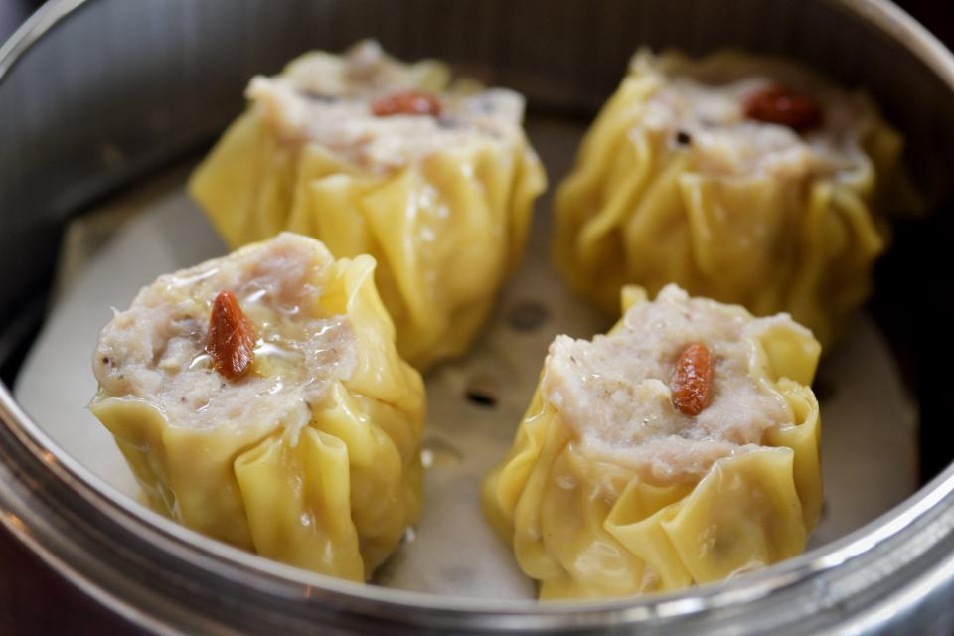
So which is further, the pork filling at (358,109) or the minced meat filling at (181,339)? pork filling
Measure the straight-line distance from the pork filling at (358,109) to the dried goji berry topping at (231,336). Answer in cm. Just the number. 5.9
How much is the width of the dried goji berry topping at (231,336)? Answer in cm. Just the number. 0.6
The length of the minced meat filling at (181,339) is what? Answer in cm. Just the number. 3.2
